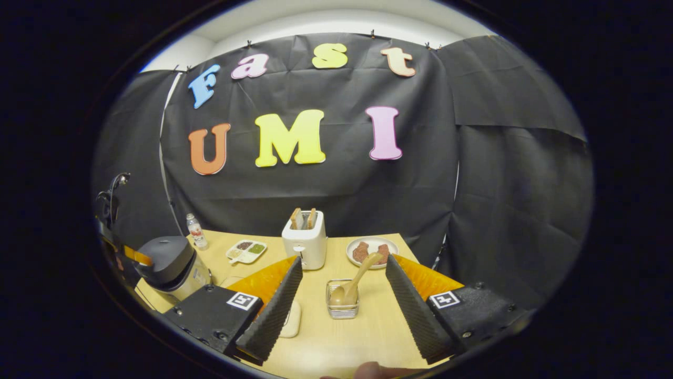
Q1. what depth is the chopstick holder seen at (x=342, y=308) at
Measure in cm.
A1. Roughly 28.7cm.

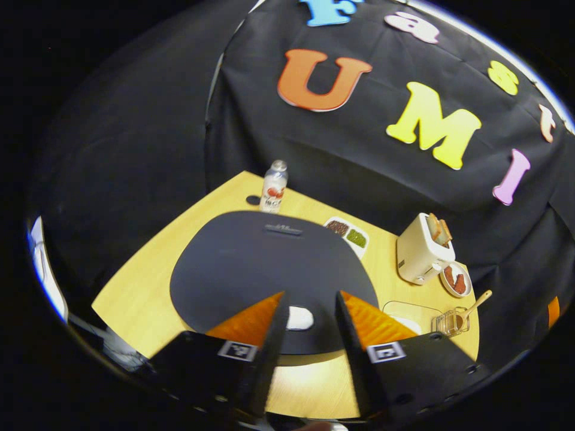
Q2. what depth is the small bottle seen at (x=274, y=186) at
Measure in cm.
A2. Roughly 45.7cm.

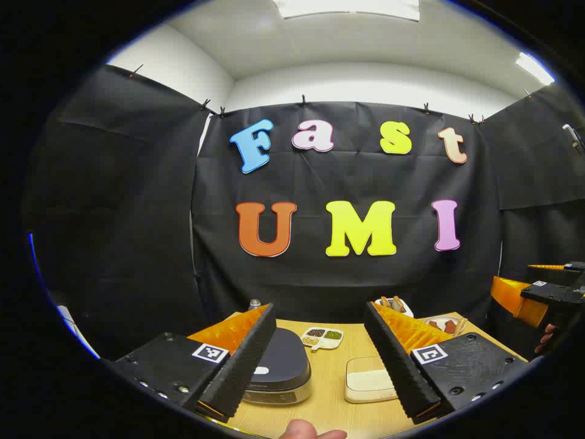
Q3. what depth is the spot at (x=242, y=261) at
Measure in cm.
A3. Roughly 91.3cm.

